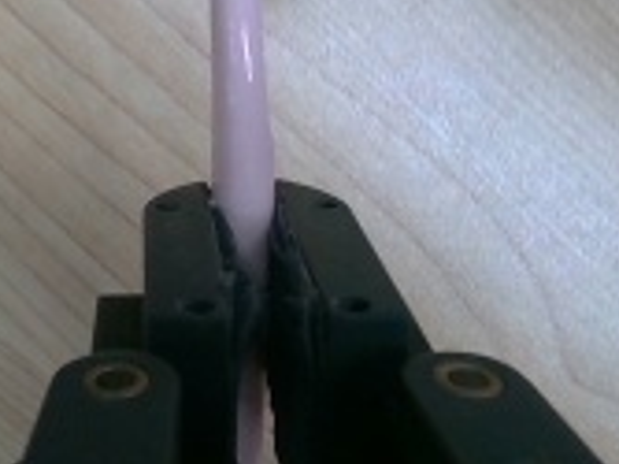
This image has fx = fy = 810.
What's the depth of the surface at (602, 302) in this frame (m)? Depth: 0.170 m.
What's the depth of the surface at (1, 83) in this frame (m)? Depth: 0.157 m.
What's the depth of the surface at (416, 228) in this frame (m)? Depth: 0.166 m.
